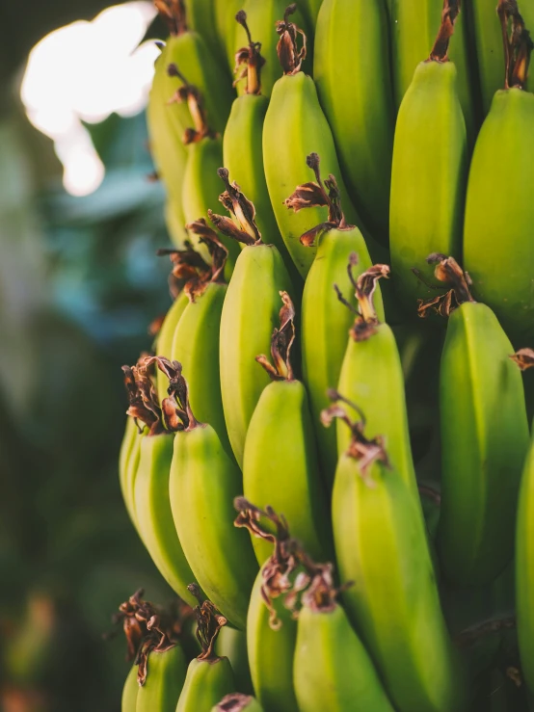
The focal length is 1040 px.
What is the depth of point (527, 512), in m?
0.375
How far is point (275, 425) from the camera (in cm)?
40.8
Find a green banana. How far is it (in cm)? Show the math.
Position in the image: (327, 303)
Edges: (318, 156), (330, 488)
Size in the image = √((330 − 318)² + (488 − 156)²) = 332 px
Real size ≈ 13.5 cm
Depth = focal length × real size ÷ size in the image = 1040 × 13.5 ÷ 332 = 42.3 cm
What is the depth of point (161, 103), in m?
0.554
